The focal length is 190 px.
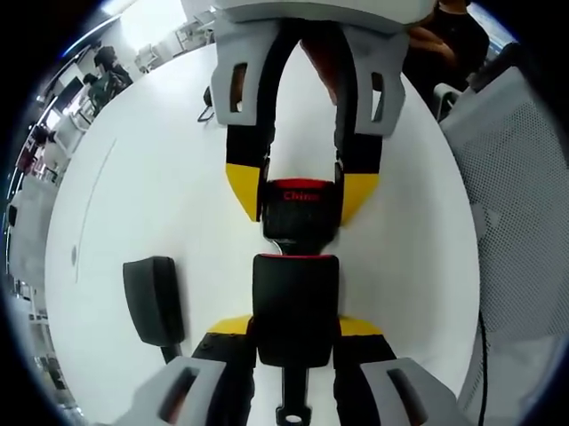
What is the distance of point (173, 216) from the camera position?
6.04 inches

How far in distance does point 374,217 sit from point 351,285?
0.183ft

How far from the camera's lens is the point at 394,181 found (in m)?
0.148

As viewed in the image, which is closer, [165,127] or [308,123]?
[308,123]

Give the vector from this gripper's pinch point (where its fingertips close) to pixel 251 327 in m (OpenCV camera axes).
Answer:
(-0.026, -0.007, -0.029)

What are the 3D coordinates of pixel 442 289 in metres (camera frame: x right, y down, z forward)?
(0.126, 0.053, 0.119)

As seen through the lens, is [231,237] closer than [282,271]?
No

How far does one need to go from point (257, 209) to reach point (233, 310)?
77 mm

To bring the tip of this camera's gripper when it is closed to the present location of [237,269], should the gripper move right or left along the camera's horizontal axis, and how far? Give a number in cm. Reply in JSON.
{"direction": "left", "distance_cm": 4.7}

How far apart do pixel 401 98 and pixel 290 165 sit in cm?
10.8

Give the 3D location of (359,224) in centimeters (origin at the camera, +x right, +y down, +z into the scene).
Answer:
(5.0, -0.3, 14.0)

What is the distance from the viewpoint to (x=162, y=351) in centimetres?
11.0

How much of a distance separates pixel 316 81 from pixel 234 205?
0.205 meters

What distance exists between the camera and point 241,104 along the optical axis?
7.8cm

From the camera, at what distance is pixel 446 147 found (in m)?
0.158

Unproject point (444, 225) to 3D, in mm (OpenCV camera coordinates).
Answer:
(138, -2, 134)

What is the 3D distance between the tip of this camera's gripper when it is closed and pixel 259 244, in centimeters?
6.1

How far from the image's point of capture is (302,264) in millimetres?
105

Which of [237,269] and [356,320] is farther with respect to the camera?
[237,269]

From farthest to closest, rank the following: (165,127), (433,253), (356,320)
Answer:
(165,127) → (433,253) → (356,320)

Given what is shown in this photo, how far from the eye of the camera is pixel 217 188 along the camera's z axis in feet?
0.515

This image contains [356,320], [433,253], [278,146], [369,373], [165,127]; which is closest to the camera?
[369,373]

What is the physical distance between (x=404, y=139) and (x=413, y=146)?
1.2 centimetres

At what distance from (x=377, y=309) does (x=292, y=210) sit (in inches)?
3.72

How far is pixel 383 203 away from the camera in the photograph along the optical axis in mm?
143

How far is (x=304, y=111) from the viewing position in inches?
7.03

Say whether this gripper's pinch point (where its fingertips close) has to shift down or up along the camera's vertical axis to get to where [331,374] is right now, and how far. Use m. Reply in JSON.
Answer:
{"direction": "down", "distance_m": 0.052}
